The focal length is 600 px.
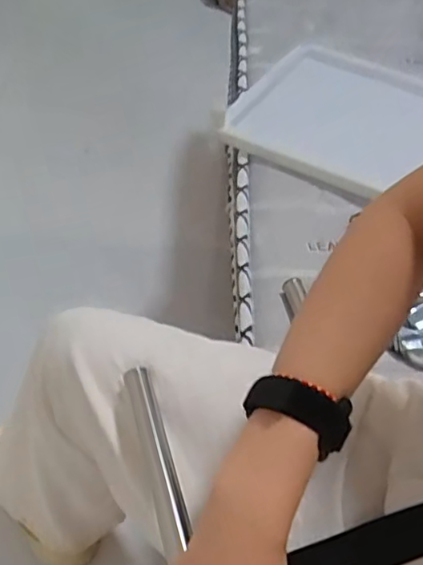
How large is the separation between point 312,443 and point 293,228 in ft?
1.500

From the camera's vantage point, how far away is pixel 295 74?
1003mm

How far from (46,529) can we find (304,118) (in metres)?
0.692

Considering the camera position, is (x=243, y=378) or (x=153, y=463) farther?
(x=243, y=378)

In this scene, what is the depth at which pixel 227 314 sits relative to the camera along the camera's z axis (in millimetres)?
1537

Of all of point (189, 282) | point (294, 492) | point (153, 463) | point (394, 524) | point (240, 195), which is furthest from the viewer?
point (189, 282)

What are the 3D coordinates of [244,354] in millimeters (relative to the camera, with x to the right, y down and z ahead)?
(29, 63, 524)

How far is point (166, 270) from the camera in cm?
145.3

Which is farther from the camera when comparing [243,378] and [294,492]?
[243,378]

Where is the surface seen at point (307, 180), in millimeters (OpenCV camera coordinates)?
(130, -136, 833)

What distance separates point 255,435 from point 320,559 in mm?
120

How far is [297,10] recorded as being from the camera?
122.0 cm

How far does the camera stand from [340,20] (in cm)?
119.6

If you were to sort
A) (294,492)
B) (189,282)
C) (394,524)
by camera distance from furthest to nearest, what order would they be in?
1. (189,282)
2. (394,524)
3. (294,492)

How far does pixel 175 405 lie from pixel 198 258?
39.60 inches

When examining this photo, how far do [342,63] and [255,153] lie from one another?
11.92 inches

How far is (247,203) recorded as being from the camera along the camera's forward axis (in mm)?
791

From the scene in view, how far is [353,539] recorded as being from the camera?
39.1cm

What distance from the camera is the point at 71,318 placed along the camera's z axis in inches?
21.77

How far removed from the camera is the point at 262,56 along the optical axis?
1.082m

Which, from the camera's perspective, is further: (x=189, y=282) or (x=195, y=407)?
(x=189, y=282)

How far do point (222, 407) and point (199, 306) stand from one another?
1.022 m

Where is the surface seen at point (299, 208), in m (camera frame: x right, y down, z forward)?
(0.113, -0.094, 0.790)
